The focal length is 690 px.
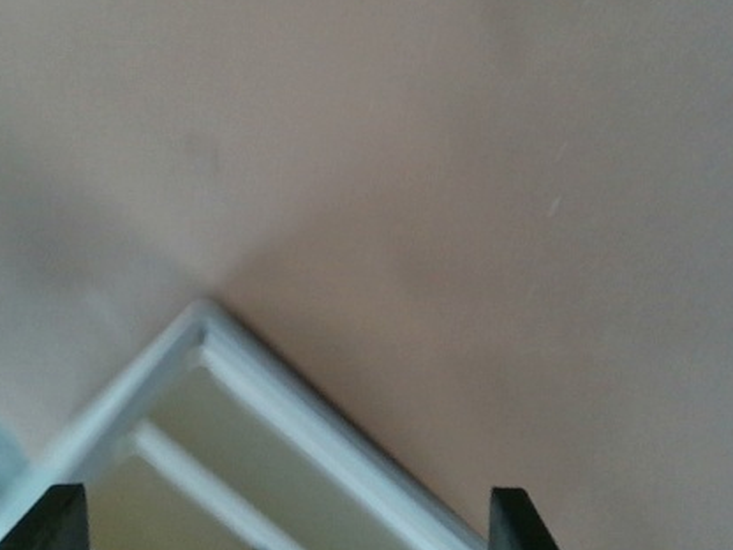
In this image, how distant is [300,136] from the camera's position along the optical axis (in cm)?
31.0

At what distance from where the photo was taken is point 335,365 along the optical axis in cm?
40.7

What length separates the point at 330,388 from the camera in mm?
424

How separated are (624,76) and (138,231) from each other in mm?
285

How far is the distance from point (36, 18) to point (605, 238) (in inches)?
11.44

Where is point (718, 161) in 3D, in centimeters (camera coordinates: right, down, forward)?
(12.1, -3.9, 24.1)

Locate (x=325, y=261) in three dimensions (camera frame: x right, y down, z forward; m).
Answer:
(-0.022, -0.007, 0.354)

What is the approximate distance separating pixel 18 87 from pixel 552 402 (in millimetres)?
334

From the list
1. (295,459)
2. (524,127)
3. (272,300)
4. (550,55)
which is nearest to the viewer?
(550,55)

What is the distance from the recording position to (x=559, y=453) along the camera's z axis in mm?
372

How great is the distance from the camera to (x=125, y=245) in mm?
420

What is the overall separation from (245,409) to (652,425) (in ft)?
0.754

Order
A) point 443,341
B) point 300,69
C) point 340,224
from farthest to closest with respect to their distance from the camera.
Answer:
point 443,341, point 340,224, point 300,69

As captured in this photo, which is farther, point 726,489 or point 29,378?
point 29,378

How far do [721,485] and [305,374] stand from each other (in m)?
0.230

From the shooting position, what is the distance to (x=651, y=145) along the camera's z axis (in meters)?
0.247

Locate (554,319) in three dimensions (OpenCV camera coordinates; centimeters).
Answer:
(8.5, 2.0, 31.6)

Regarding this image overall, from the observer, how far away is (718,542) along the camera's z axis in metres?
0.363

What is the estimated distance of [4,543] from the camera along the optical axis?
12.1cm

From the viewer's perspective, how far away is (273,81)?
29.6 centimetres

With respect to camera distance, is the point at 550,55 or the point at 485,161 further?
the point at 485,161

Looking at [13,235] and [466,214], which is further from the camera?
[13,235]

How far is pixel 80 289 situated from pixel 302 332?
0.184m
